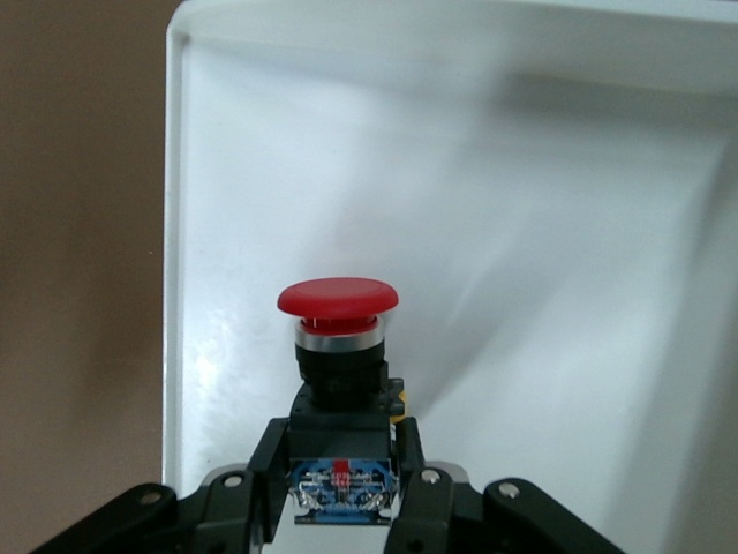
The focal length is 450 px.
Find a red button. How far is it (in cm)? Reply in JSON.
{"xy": [334, 305], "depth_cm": 14.5}
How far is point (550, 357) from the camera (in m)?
0.201
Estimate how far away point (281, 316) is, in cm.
19.7
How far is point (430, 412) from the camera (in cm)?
20.9
